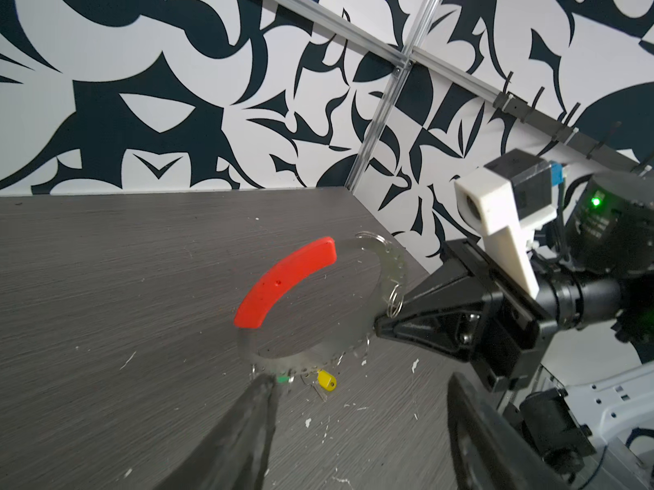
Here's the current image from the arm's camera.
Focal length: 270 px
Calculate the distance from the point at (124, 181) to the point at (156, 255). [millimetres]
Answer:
202 mm
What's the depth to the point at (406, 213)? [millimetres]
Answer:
886 mm
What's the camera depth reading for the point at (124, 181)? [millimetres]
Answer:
600 mm
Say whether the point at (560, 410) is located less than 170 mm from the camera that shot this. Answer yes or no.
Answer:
no
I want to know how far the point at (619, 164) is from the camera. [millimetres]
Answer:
465 mm
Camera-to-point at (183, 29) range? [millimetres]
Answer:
495 mm
